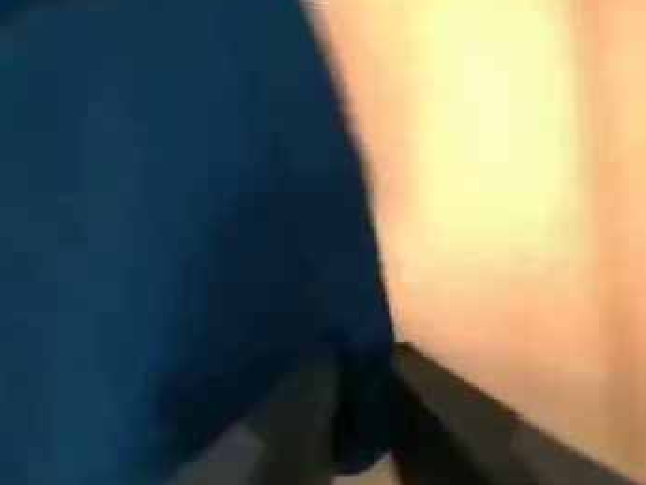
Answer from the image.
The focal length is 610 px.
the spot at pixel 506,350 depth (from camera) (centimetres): 9.9
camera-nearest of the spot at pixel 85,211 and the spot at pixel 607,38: spot at pixel 607,38
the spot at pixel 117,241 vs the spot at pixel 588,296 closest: spot at pixel 588,296
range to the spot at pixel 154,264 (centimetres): 12.6
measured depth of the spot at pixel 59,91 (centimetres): 13.4
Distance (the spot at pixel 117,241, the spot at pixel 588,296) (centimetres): 9.2
